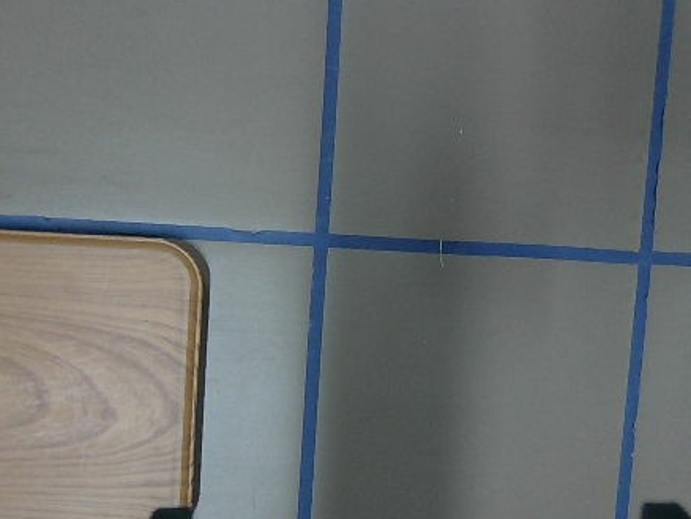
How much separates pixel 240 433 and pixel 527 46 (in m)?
0.35

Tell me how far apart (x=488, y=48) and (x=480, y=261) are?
0.15 meters

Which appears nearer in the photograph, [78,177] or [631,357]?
[78,177]

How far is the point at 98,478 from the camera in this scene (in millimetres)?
529

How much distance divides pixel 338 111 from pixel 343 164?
0.04 m

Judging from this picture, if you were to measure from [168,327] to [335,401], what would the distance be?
0.435ft

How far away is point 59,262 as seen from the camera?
0.52 meters

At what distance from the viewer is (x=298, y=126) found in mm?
522

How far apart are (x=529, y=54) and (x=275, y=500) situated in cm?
37.6

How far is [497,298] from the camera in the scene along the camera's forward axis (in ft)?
1.77

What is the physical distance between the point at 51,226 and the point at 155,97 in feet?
0.38

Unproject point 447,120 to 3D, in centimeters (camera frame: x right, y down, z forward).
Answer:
(7.4, -10.1, 52.7)

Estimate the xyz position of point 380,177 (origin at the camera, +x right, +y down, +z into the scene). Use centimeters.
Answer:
(2.6, -5.9, 52.8)

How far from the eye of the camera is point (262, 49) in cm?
51.6

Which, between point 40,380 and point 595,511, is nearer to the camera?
point 40,380

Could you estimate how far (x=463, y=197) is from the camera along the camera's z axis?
532 mm

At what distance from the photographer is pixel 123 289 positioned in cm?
52.1

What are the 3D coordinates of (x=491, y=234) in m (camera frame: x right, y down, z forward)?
(0.107, -0.019, 0.535)

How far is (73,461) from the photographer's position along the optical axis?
1.731 ft

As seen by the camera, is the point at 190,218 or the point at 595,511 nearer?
the point at 190,218

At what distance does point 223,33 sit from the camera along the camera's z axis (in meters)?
0.51
